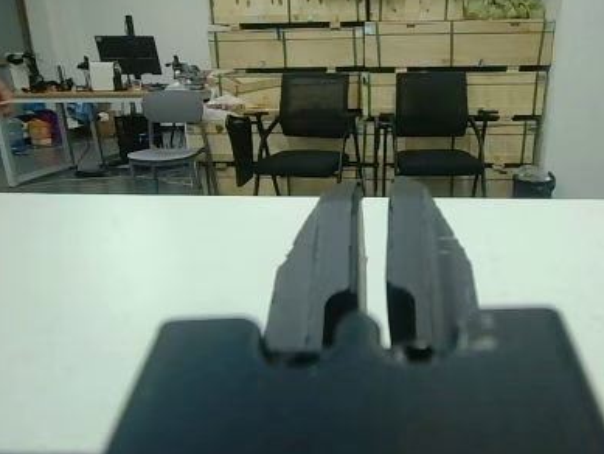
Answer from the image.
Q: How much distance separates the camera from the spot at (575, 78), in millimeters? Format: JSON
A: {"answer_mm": 2344}
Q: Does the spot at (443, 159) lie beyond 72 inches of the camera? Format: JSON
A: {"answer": true}
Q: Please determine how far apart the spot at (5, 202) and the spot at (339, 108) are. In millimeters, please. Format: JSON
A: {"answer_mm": 2252}
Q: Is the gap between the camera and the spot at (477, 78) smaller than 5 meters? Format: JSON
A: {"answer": true}
